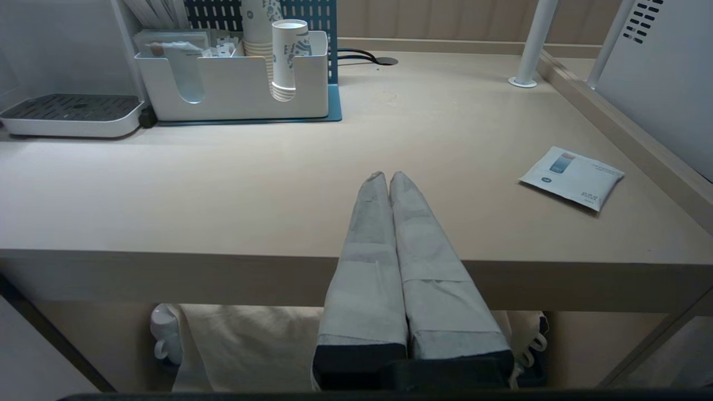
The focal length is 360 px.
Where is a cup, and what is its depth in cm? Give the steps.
Location: (291, 43)
Edge pixels: (273, 54), (311, 54)
Size in pixels = 311 - 273 = 38 px
Actual size ≈ 5.8 cm
Distance from the camera = focal length * actual size / size in pixels = 360 * 5.8 / 38 = 54.9 cm
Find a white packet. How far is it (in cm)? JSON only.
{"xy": [568, 174], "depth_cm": 49.0}
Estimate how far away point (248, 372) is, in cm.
73.2
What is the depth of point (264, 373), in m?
0.736
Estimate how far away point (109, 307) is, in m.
0.587
